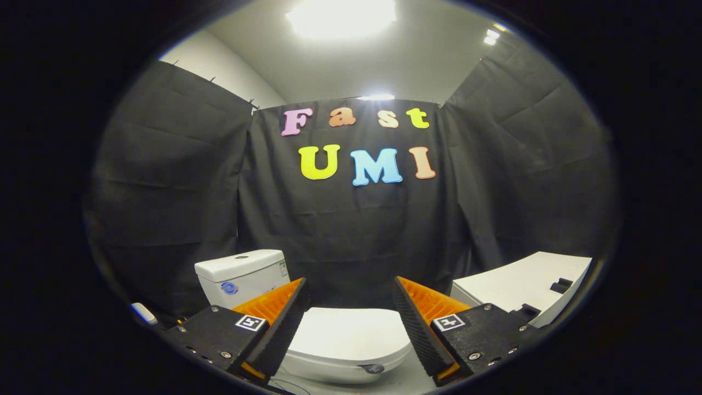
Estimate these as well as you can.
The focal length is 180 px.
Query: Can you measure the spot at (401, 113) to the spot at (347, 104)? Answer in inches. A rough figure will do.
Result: 20 in
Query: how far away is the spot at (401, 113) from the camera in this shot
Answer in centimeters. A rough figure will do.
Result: 142 cm
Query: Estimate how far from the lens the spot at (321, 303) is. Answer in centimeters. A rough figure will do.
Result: 105 cm
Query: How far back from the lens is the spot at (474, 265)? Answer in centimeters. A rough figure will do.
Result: 90 cm
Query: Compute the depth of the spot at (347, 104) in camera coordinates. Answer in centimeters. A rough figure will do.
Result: 146 cm
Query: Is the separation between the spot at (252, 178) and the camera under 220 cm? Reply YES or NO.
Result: YES
